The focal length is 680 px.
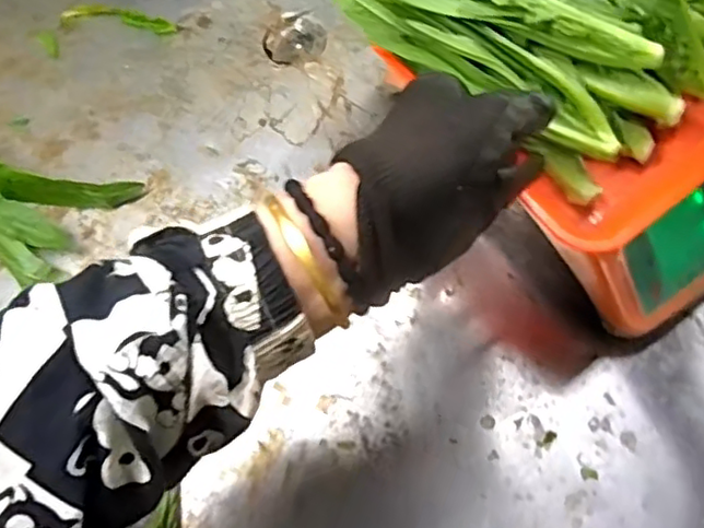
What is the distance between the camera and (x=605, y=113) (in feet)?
1.28

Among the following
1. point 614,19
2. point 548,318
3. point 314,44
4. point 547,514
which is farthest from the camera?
point 314,44

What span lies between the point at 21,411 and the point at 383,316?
0.30m

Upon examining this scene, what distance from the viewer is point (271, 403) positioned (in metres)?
0.50

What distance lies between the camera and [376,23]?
44.5 cm

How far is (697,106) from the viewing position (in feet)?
1.44

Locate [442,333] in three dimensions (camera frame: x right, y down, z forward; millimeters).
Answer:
(67, 49, 511)

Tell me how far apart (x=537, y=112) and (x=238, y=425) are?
7.38 inches

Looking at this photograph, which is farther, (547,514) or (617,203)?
(547,514)

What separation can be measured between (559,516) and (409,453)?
10.3 centimetres

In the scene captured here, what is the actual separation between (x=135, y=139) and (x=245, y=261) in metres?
0.36

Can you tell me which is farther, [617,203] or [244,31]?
[244,31]

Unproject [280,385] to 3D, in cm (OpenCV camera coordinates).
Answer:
(-5.0, 8.3, 50.3)

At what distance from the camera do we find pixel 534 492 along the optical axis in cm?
47.1

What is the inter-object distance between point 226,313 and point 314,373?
25.1cm

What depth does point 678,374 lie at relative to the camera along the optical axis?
49.8 centimetres

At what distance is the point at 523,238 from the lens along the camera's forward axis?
535 mm

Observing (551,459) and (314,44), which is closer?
(551,459)

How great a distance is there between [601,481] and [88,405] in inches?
13.82

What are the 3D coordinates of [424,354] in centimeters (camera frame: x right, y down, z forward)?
(5.3, 6.3, 50.6)

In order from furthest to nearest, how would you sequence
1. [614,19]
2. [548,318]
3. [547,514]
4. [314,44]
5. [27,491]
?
1. [314,44]
2. [548,318]
3. [547,514]
4. [614,19]
5. [27,491]

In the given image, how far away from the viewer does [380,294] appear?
0.29m

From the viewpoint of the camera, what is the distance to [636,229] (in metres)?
0.40
